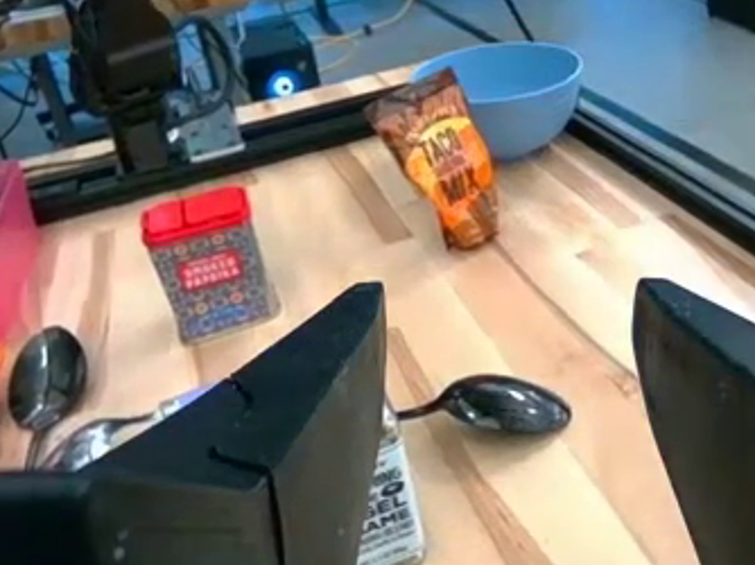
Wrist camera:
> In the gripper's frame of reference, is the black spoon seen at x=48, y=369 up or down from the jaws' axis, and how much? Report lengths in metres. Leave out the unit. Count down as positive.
+0.190
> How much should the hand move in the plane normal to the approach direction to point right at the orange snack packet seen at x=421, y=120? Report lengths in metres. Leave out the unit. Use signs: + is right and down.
-0.035, +0.076
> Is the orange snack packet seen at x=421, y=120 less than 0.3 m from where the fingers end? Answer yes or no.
no
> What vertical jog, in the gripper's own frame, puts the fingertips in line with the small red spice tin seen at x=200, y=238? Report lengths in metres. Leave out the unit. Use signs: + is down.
+0.126
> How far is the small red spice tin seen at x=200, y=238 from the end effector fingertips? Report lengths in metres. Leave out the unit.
0.374
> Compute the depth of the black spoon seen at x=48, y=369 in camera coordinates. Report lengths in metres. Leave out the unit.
0.427
